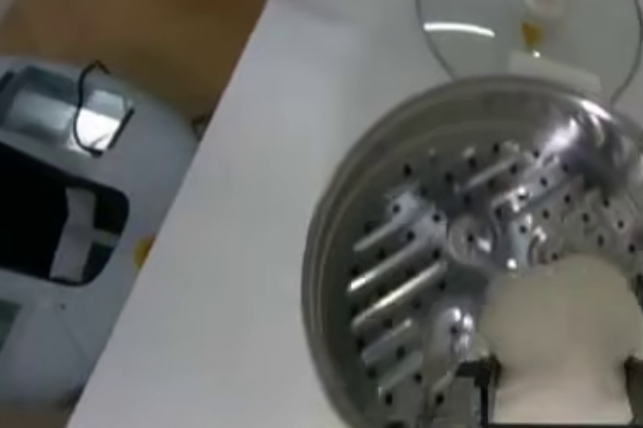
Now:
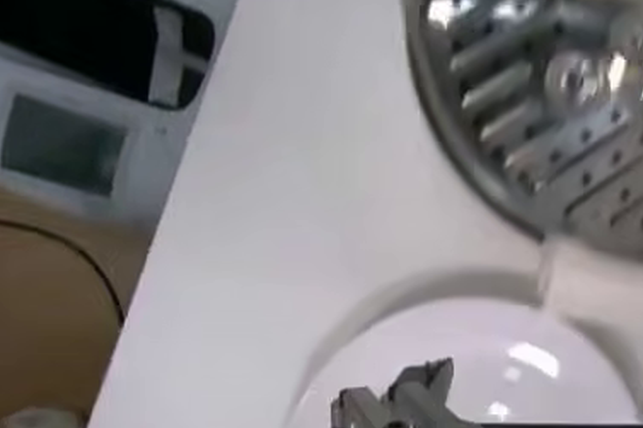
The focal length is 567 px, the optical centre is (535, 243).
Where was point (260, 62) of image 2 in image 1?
[174, 291]
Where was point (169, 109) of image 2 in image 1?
[72, 285]
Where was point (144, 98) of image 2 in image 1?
[44, 275]
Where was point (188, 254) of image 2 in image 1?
out of view
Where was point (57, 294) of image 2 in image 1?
out of view
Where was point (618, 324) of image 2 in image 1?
out of view
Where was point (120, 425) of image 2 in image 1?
out of view
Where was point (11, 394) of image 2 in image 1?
out of view
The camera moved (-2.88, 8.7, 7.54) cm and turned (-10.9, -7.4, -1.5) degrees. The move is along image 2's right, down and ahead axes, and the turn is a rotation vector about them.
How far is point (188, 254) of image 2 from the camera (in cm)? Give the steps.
In image 1: out of view, so can't triangulate
Depth ~ 45.7 cm
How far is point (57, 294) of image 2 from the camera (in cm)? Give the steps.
In image 1: out of view, so can't triangulate
Depth ~ 106.1 cm
